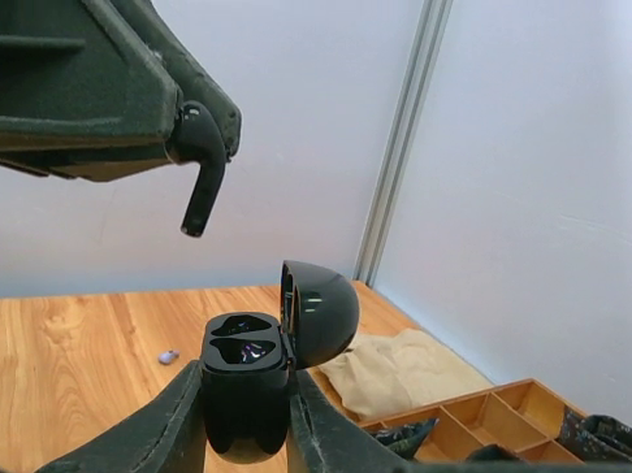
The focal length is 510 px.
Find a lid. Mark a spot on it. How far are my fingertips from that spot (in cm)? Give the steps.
Where the fingertips would meet: pixel (247, 375), depth ≈ 14.9 cm
Lid: pixel (320, 306), depth ≈ 11.3 cm
Ahead = object depth - fingertip depth = 11.3 - 14.9 = -3.6 cm
Right of the fingertips ≈ 1.8 cm
Down from the fingertips ≈ -2.0 cm
Total distance = √(ahead² + right² + down²) = √((-3.6)² + 1.8² + (-2.0)²) = 4.5 cm
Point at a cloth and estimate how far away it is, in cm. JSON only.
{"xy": [386, 376], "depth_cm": 57.3}
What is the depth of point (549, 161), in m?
0.64
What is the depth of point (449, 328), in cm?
80.5
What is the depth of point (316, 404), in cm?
10.9
